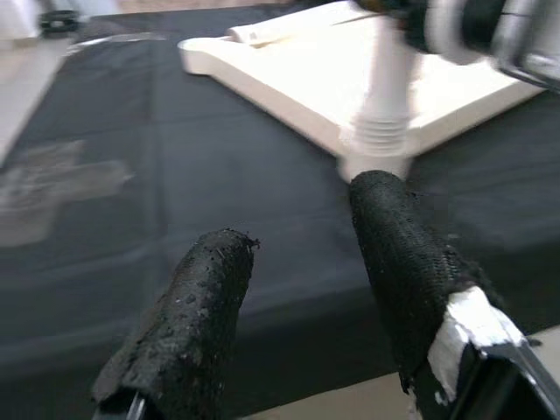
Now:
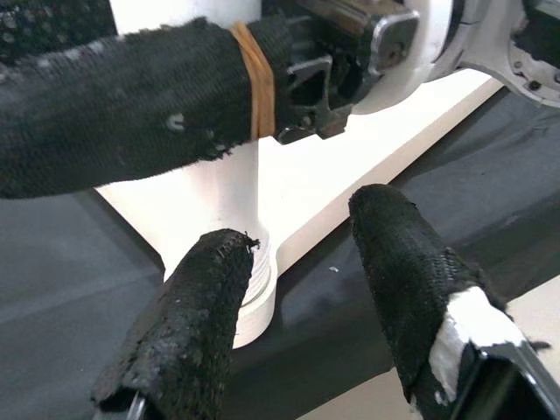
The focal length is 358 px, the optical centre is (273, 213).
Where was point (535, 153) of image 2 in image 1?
out of view
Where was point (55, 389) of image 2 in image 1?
hidden
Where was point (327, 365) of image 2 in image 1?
hidden
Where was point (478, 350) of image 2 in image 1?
on the gripper
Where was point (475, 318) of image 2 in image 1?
on the gripper
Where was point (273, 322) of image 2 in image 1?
hidden
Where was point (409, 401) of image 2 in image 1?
on the gripper
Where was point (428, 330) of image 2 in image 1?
on the gripper
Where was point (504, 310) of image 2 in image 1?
on the gripper
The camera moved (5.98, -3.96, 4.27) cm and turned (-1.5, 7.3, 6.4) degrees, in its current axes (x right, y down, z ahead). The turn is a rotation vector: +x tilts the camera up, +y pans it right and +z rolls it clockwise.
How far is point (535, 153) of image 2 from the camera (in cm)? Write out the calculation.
Match in image 1: out of view, so can't triangulate
Depth ~ 28.6 cm
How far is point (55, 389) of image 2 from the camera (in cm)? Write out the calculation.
Match in image 1: hidden, so can't triangulate
Depth ~ 16.4 cm
